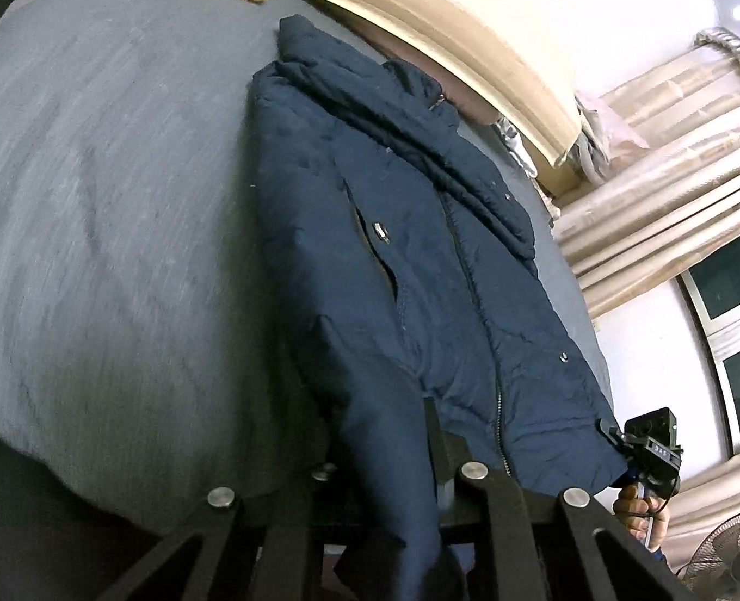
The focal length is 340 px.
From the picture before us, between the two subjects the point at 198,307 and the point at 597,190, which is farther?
the point at 597,190

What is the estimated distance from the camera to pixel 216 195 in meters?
0.174

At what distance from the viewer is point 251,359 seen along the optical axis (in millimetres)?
148

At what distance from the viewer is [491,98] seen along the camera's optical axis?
72.1cm

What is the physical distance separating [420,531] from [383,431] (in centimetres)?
2.9

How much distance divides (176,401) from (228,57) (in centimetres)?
30.4

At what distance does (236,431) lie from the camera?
127 millimetres

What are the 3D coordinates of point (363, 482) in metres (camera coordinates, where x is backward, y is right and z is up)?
(-0.074, -0.002, -0.045)

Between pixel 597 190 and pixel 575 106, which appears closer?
pixel 575 106

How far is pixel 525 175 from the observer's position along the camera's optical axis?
1108 millimetres

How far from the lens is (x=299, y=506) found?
0.212ft

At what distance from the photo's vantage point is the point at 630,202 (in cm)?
121.1

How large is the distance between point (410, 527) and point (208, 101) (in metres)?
0.276

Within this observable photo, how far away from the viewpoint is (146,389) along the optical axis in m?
0.111

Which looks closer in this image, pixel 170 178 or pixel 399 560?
pixel 399 560

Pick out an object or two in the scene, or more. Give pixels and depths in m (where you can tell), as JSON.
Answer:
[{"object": "grey bed", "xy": [94, 220]}, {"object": "navy padded jacket", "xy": [421, 286]}, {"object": "tan headboard", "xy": [448, 40], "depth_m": 0.600}]

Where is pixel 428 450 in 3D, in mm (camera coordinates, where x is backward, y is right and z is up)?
(-84, 16, -41)

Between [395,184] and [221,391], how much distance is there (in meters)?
0.200
